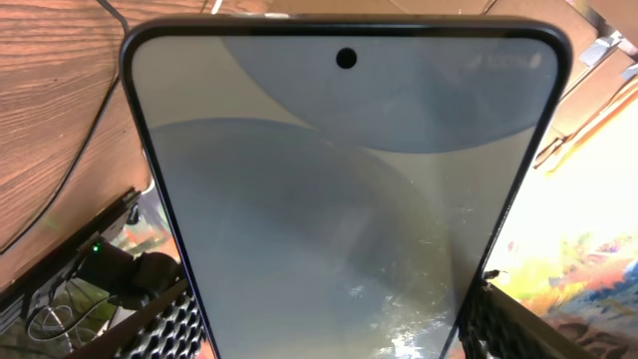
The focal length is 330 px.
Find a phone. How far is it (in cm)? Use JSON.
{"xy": [342, 131], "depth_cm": 6.2}
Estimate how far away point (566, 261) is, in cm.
111.2
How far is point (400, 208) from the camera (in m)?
0.07
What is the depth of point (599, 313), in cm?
121.2
